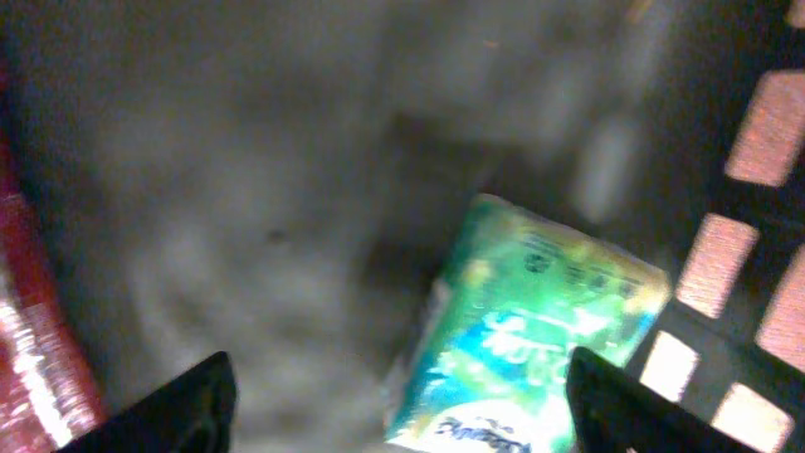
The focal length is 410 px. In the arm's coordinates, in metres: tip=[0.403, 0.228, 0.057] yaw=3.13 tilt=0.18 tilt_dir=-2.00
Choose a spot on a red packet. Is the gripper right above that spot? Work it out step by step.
Red packet: at (38, 340)
Going straight down, the gripper lands at: (392, 302)
Gap right in the image ≈ -0.095 m
Gap up in the image ≈ 0.000 m
Image right, in the arm's axes = (cos(yaw), sin(yaw)) = (cos(3.13), sin(3.13)) = (-1.000, 0.012)
Image up, in the arm's axes = (-sin(yaw), cos(yaw)) = (-0.012, -1.000)
Move = gap right × image right + gap up × image up = -0.095 × (-1.000, 0.012) + 0.000 × (-0.012, -1.000) = (0.095, -0.001) m
Goal = tip + move = (0.403, 0.228) + (0.095, -0.001) = (0.498, 0.227) m
Length of the move = √(0.095² + (-0.001)²) = 0.095 m
Lined up (within 0.02 m)? 0.095 ≥ 0.02, so no
